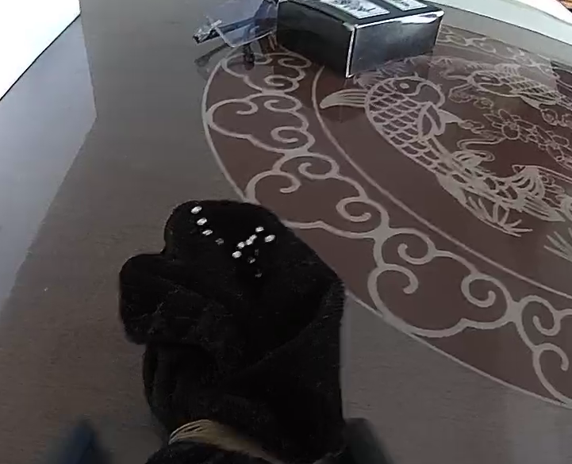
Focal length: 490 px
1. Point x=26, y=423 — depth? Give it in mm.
118 mm
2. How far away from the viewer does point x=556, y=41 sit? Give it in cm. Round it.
43 cm
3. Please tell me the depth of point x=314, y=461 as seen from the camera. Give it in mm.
97 mm
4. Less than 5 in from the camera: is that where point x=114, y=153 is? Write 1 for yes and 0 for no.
0
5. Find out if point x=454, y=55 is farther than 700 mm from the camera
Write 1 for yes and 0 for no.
0
